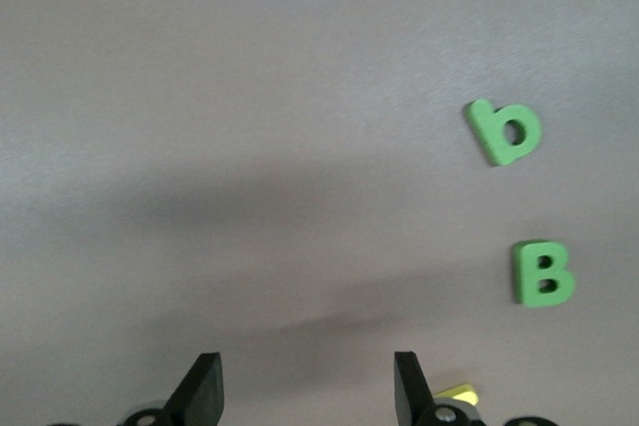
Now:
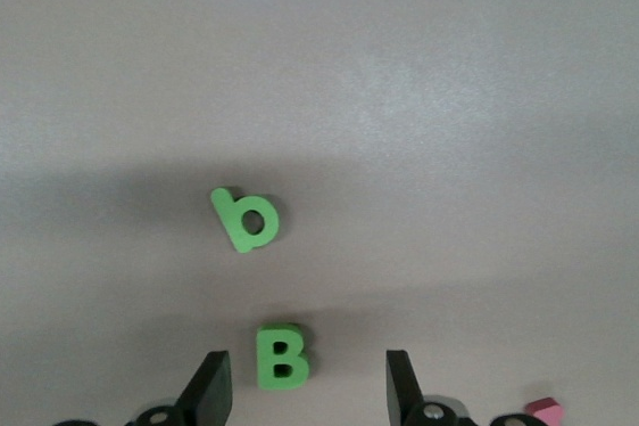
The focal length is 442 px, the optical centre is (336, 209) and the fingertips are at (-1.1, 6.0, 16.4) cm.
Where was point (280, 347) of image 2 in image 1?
[544, 261]
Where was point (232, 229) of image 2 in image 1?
[493, 142]
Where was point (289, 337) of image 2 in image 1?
[553, 250]
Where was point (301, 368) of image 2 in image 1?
[567, 281]
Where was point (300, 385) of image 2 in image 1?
[566, 300]
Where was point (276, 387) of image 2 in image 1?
[542, 303]
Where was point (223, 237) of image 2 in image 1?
[482, 153]
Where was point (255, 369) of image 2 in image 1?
[518, 286]
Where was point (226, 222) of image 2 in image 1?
[487, 135]
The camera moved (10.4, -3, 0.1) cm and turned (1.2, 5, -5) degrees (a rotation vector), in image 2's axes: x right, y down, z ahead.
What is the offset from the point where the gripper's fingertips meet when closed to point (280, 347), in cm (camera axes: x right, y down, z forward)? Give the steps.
Match in image 1: (544, 261)
Lens distortion: small
Without the rotation = (544, 261) rotated by (-1.2, -5, 5) degrees = (494, 284)
Disparity in x = 494 - 280 = 214 px
Pixels from centre = 494 - 336 = 158 px
Depth = (focal length * move right - pixels from centre * move ahead) / disparity = (442 * 10.4 - 158 * 0.1) / 214 = (4596.8 - 15.8) / 214 = 4581 / 214 = 21.4 cm
Right of the camera = (x - centre x) * depth / focal length = (280 - 336) * 21.4 / 442 = -2.7 cm
Down from the camera = (y - centre y) * depth / focal length = (347 - 209) * 21.4 / 442 = 6.7 cm
Offset = (right, down, depth) - fingertips = (-2.7, 6.7, 21.4) - (-1.1, 6.0, 16.4) = (-1.6, 0.7, 5.0) cm
Between the fingers? no
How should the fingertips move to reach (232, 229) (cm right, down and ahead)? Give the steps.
Match in image 1: (493, 142)
Lens distortion: small
Without the rotation = (493, 142) rotated by (-1.2, -5, 5) degrees = (455, 165)
Disparity in x = 455 - 232 = 223 px
Pixels from centre = 455 - 336 = 119 px
Depth = (focal length * move right - pixels from centre * move ahead) / disparity = (442 * 10.4 - 119 * 0.1) / 223 = (4596.8 - 11.9) / 223 = 4584.9 / 223 = 20.6 cm
Right of the camera = (x - centre x) * depth / focal length = (232 - 336) * 20.6 / 442 = -4.8 cm
Down from the camera = (y - centre y) * depth / focal length = (229 - 209) * 20.6 / 442 = 0.9 cm
Offset = (right, down, depth) - fingertips = (-4.8, 0.9, 20.6) - (-1.1, 6.0, 16.4) = (-3.7, -5.1, 4.2) cm
Between the fingers? no
